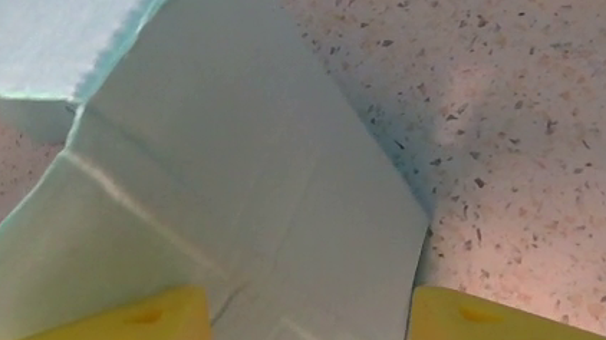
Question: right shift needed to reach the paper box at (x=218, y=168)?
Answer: No

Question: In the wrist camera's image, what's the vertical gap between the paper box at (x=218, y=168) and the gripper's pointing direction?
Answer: 23 millimeters up

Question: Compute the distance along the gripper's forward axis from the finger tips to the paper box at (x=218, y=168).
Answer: ~9 millimeters

